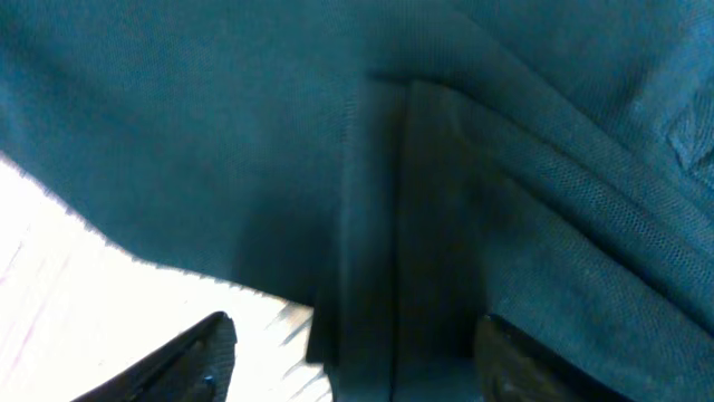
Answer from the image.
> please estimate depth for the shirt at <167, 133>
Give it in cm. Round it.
I'd say 12 centimetres.
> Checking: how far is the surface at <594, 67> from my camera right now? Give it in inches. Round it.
Roughly 4 inches.
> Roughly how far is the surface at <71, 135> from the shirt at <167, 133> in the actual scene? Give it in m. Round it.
roughly 0.03 metres
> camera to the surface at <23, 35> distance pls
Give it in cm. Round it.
It's about 11 centimetres away.
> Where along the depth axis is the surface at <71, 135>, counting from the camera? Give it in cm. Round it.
Approximately 12 centimetres.
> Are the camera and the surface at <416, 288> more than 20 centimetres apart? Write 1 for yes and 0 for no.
0
